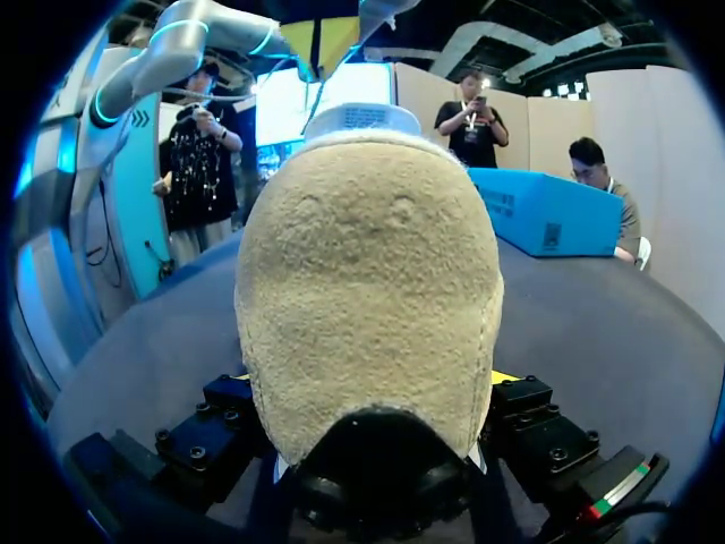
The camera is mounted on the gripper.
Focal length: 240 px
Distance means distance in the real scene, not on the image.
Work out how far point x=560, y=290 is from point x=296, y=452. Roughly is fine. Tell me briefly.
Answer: Best guess: 313 millimeters.
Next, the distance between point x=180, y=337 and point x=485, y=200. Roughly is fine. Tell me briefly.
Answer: Approximately 589 millimeters.
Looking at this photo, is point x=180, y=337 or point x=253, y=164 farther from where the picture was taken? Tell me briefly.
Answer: Farther: point x=253, y=164
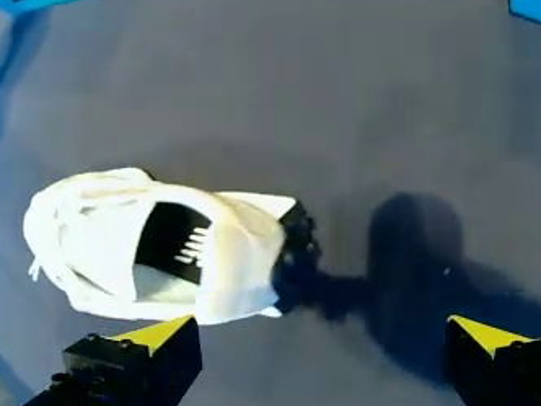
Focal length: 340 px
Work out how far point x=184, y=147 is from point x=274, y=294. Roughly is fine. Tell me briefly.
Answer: Best guess: 171 millimeters.
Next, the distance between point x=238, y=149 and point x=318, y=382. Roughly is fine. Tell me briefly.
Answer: Approximately 207 millimeters.
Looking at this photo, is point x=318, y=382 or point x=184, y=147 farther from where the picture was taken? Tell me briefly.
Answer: Farther: point x=184, y=147
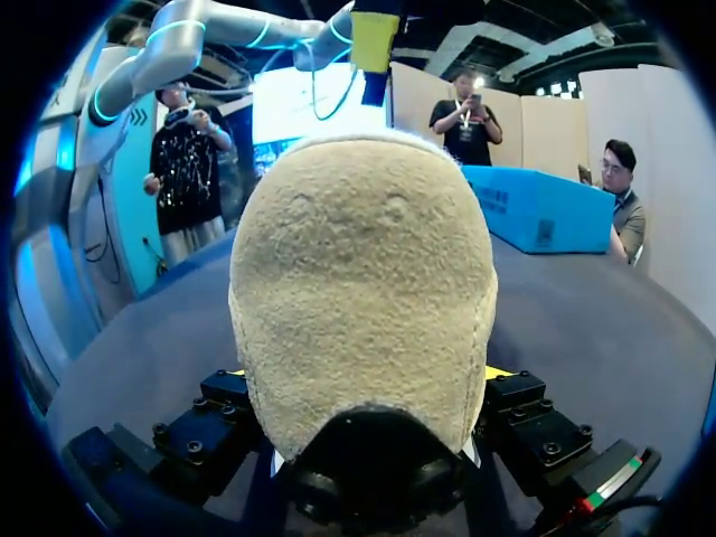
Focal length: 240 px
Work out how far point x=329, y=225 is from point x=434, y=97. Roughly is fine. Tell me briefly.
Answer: Best guess: 2266 millimeters.
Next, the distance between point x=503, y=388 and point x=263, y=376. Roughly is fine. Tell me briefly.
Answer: Approximately 81 millimeters.
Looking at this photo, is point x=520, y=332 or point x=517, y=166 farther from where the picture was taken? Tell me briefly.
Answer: Farther: point x=517, y=166
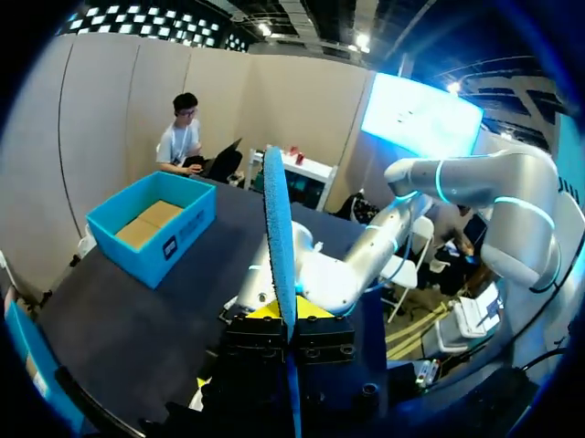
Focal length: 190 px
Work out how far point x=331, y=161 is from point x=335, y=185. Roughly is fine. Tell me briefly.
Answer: Best guess: 293 millimeters.
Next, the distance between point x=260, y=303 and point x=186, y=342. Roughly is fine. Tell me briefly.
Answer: Approximately 229 millimeters.
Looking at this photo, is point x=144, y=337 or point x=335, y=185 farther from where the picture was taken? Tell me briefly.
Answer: Farther: point x=335, y=185
